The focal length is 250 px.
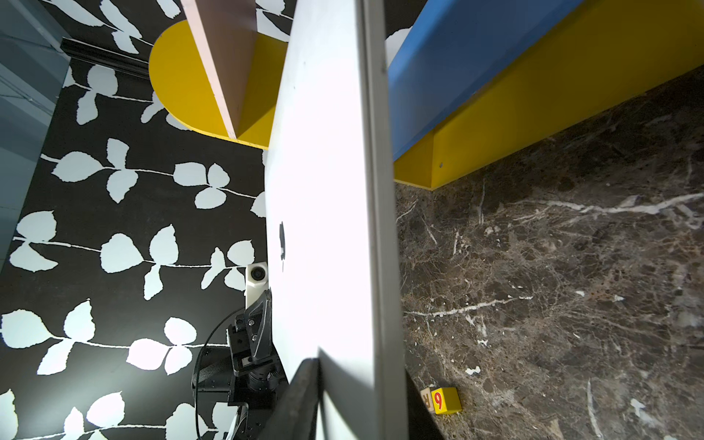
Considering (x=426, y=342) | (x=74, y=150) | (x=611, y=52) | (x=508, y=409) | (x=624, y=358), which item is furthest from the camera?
(x=74, y=150)

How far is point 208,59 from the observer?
256 mm

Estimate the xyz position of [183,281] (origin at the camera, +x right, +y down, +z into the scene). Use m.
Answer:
(-0.473, 0.148, 0.705)

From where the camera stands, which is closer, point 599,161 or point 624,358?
point 624,358

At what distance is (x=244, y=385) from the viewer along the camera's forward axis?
33.8 cm

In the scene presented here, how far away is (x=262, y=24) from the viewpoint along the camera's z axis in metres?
0.561

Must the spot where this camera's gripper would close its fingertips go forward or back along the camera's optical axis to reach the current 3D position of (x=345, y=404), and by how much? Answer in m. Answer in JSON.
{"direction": "back", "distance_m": 0.024}

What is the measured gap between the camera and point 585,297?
24.7cm

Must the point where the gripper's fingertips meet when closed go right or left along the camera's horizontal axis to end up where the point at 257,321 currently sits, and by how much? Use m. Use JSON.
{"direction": "left", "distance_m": 0.120}

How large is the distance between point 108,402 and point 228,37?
85.2 cm

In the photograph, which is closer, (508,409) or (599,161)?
(599,161)

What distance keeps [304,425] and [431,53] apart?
0.403 metres

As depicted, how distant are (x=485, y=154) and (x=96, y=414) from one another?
1036mm

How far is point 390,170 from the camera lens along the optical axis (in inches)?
2.47

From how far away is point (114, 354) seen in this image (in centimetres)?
64.2

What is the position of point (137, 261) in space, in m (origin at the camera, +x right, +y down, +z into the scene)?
(-0.584, 0.092, 0.681)

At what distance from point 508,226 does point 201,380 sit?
47.0cm

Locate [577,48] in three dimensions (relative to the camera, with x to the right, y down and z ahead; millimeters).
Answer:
(265, -192, 285)

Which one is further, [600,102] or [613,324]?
[600,102]

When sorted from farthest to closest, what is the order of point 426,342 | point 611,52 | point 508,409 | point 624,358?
point 426,342, point 508,409, point 611,52, point 624,358

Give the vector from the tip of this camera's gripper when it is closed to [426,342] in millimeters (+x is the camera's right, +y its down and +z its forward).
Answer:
(150, 157, 377)

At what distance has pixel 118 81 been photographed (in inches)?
28.52

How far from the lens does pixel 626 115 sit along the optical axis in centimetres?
24.0

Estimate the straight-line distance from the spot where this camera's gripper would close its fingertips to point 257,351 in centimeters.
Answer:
25.7

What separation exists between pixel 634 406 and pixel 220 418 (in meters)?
0.854

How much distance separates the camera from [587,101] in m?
0.268
